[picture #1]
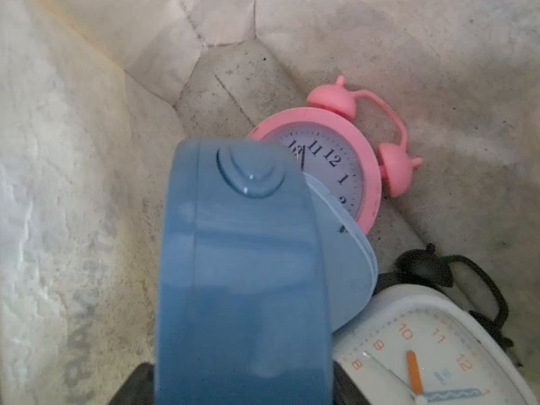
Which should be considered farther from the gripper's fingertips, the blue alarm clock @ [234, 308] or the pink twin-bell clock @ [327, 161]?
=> the pink twin-bell clock
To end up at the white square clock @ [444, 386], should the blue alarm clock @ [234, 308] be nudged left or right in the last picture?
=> right
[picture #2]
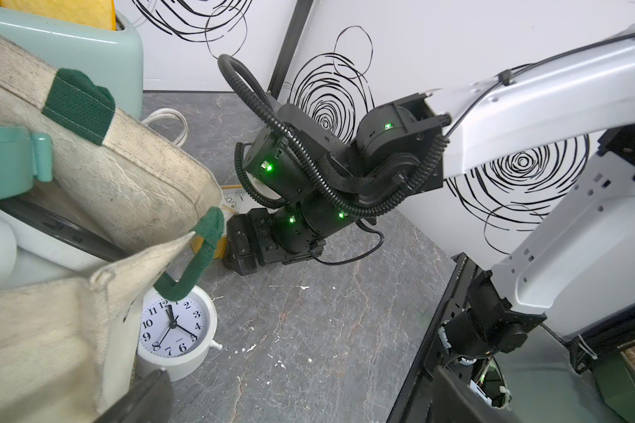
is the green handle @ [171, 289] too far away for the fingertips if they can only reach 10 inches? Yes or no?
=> no
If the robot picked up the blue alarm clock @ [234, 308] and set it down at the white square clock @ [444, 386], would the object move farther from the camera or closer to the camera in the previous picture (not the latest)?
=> farther
